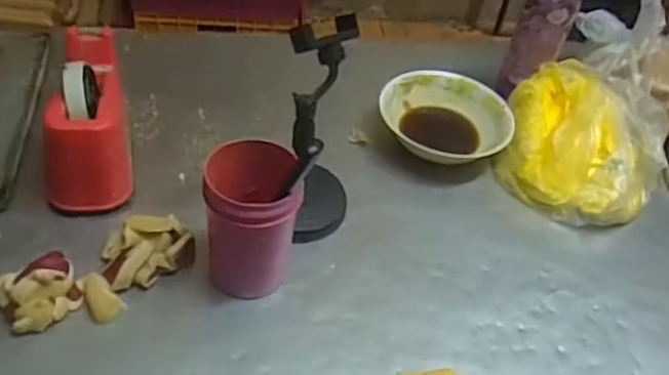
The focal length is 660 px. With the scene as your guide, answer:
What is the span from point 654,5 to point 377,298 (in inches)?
21.51

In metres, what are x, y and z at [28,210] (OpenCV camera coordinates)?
(-0.320, 0.024, 0.690)

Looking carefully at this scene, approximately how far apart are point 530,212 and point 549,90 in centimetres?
16.6

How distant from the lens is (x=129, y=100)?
32.91 inches

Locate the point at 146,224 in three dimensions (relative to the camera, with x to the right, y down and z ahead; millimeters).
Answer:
(-185, 37, 649)

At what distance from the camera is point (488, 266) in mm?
719

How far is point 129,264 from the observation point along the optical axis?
631 mm

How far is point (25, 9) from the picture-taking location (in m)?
1.837

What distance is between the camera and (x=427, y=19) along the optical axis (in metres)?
2.388

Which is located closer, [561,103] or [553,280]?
[553,280]

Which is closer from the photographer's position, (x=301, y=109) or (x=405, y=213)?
(x=301, y=109)

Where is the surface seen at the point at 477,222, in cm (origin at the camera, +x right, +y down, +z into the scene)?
(16.5, 4.1, 76.2)

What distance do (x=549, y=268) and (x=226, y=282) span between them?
352mm

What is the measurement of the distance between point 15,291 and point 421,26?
2026 millimetres

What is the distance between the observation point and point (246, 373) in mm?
594

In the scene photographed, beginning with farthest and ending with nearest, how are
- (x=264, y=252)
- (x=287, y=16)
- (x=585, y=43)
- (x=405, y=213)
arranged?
1. (x=287, y=16)
2. (x=585, y=43)
3. (x=405, y=213)
4. (x=264, y=252)

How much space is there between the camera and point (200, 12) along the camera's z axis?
1.819m

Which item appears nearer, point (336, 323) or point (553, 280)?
point (336, 323)

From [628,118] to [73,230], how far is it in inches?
25.33

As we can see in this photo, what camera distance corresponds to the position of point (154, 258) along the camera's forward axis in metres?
0.644

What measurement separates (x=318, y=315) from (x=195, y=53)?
42.0cm

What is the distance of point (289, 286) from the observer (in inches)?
26.41

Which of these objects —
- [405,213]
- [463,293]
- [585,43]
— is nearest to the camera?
[463,293]
